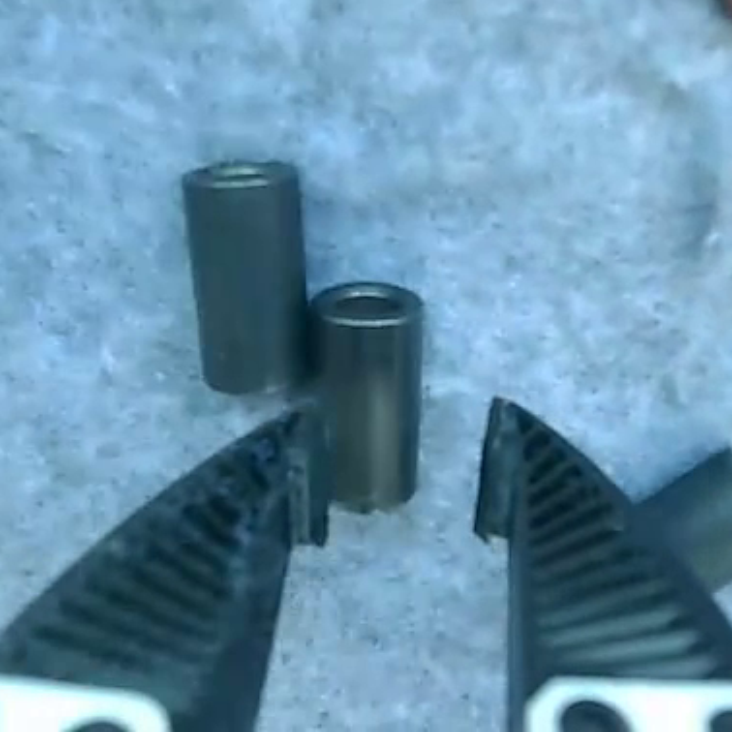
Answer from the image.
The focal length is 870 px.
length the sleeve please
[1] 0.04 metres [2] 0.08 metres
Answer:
1
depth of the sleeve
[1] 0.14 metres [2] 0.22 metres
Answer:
1
